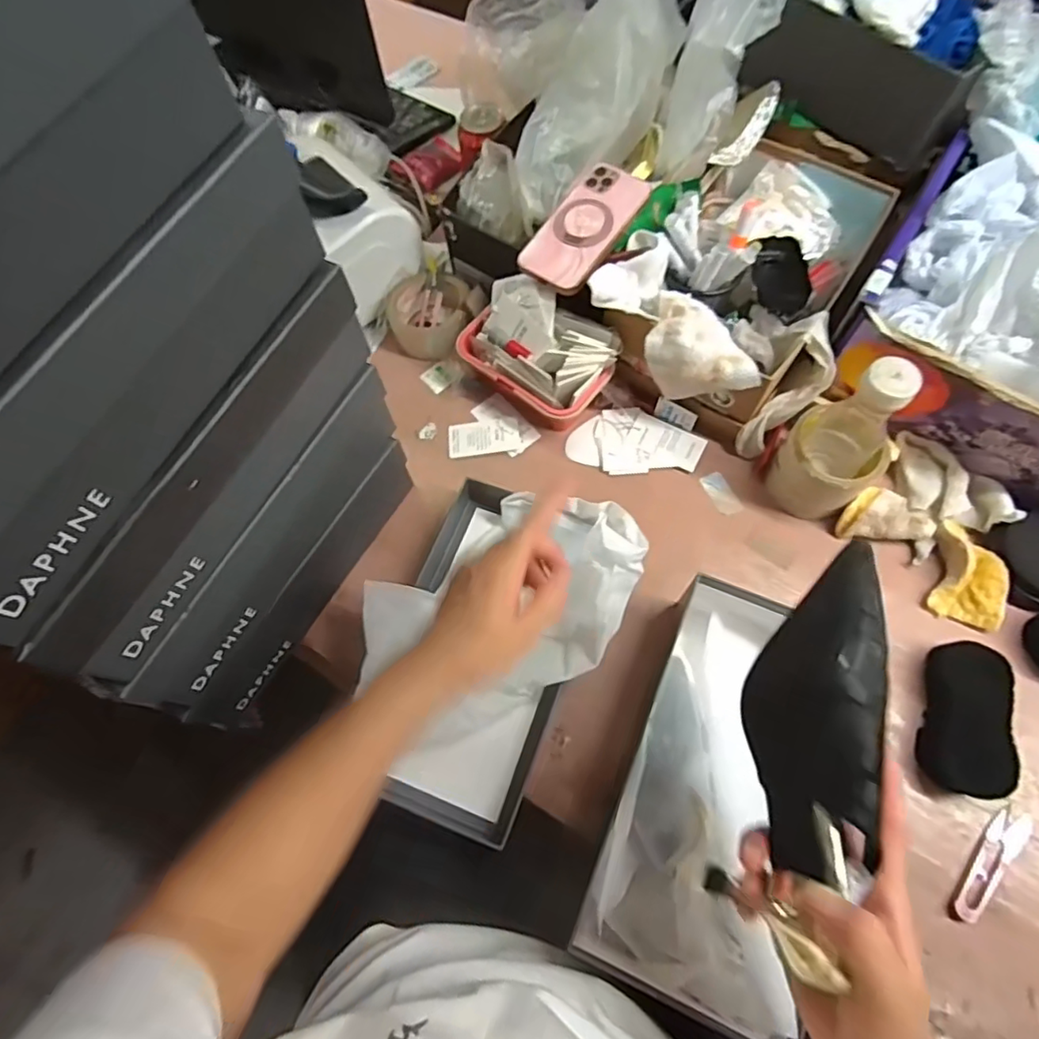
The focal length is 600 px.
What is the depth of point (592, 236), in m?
0.61
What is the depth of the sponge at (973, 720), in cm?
52.3
